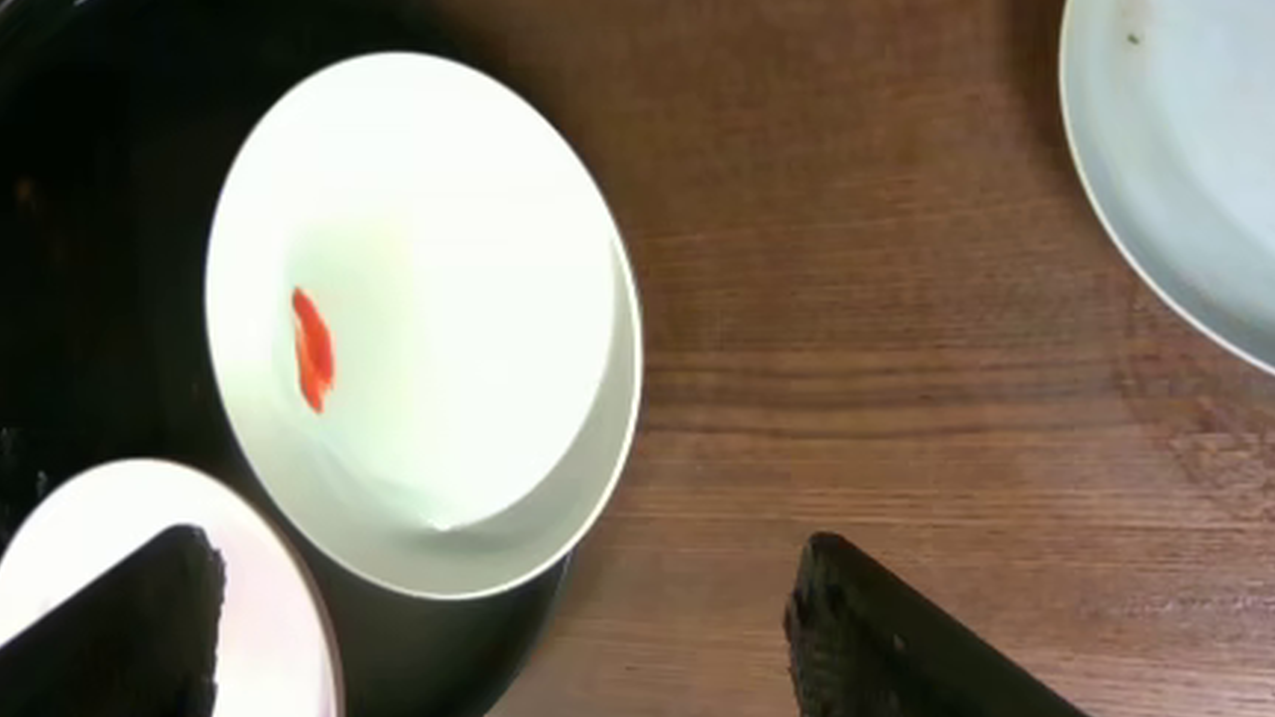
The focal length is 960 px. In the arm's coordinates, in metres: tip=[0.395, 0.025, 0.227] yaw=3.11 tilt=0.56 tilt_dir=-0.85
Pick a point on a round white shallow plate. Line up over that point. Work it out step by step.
Round white shallow plate: at (1258, 7)
Spot straight below the gripper: (786, 315)
Offset right in the image ≈ 0.123 m
Offset up in the image ≈ 0.091 m
Image right, in the arm's axes = (cos(yaw), sin(yaw)) = (cos(3.11), sin(3.11)) = (-1.000, 0.032)
Image up, in the arm's axes = (-sin(yaw), cos(yaw)) = (-0.032, -1.000)
Move = offset right * image right + offset up * image up = 0.123 * (-1.000, 0.032) + 0.091 * (-0.032, -1.000) = (-0.126, -0.087) m
Goal = tip + move = (0.395, 0.025) + (-0.126, -0.087) = (0.269, -0.062) m
Distance to move = sqrt((-0.126)^2 + (-0.087)^2) = 0.153 m
Lined up to begin with (within 0.02 m)? 0.153 >= 0.02, so no
